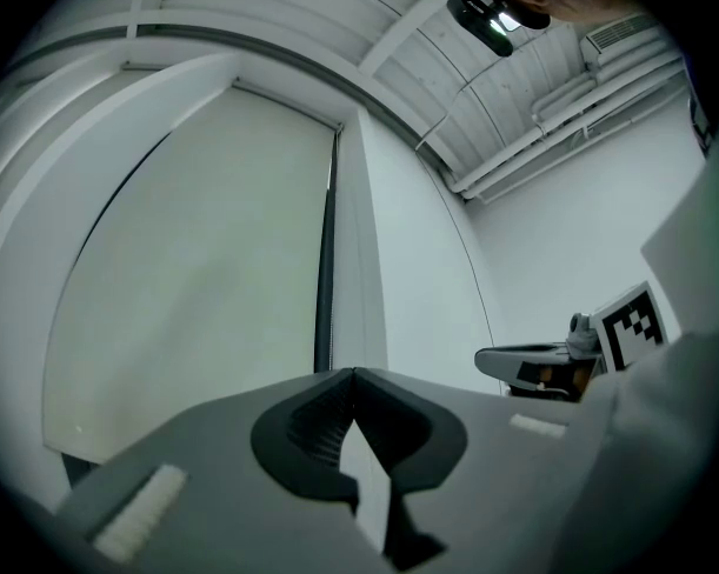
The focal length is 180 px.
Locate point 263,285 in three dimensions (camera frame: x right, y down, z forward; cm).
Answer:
(-27.2, -0.4, 46.4)

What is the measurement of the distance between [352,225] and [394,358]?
16.33 inches

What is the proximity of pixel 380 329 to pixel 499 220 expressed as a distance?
6.031ft

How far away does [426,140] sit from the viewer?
1.13 meters

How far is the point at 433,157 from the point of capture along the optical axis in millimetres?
1413

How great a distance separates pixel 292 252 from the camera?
1.811 ft

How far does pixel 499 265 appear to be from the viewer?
1382 millimetres

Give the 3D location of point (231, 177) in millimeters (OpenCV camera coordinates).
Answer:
(-436, -376, 463)

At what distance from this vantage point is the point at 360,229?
50.5 cm

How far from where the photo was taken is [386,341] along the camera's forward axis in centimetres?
34.0

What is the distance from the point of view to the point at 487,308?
882mm

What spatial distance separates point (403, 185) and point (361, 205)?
0.31 metres

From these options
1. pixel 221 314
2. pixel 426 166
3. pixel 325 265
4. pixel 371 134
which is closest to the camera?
pixel 221 314

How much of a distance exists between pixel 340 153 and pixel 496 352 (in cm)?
109.7

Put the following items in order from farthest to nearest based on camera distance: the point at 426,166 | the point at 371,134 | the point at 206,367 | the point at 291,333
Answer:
the point at 426,166
the point at 371,134
the point at 291,333
the point at 206,367

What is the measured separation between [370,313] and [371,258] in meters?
0.14

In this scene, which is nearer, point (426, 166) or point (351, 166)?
point (351, 166)

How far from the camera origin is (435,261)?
60.6cm

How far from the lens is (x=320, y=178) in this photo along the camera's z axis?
0.73 m

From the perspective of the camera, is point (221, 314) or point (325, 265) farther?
point (325, 265)

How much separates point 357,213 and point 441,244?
0.41 metres

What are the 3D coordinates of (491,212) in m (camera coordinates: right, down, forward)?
(1.336, -0.746, 1.487)

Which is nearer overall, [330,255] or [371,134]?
[330,255]
